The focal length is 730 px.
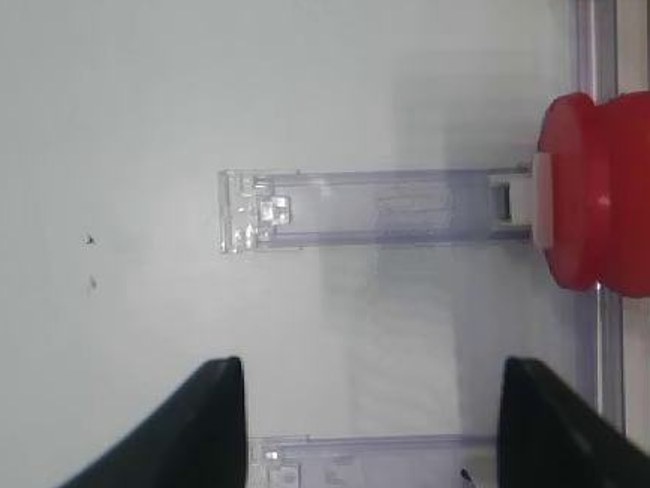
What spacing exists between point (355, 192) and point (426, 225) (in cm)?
3.7

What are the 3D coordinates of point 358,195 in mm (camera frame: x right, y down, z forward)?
(16, -23, 346)

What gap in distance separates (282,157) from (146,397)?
130 mm

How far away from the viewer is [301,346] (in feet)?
1.16

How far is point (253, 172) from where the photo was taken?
1.140 ft

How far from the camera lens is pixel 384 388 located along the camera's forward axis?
1.154 feet

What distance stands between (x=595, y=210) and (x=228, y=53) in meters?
0.18

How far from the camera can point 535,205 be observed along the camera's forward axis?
0.964ft

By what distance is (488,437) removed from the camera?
352mm

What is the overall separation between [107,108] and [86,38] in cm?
3.4

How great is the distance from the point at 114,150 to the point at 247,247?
0.08m

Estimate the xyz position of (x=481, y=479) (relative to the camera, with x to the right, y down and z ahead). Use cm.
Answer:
(7.2, 10.8, 33.8)

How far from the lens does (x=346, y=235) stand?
348 millimetres

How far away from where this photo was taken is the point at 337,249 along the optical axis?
1.144 feet

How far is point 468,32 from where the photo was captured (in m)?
0.34

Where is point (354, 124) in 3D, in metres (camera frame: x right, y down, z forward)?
(0.014, -0.056, 0.345)

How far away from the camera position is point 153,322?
1.159ft

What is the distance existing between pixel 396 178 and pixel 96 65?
0.15 metres
